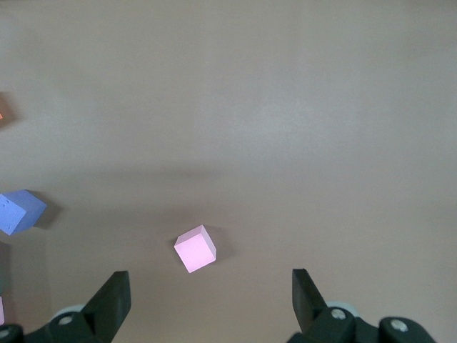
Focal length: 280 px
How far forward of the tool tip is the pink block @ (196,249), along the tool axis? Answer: Approximately 35.9cm
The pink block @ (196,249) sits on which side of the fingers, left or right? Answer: Left
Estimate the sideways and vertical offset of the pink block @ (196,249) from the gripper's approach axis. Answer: Left 5.2cm / down 13.2cm
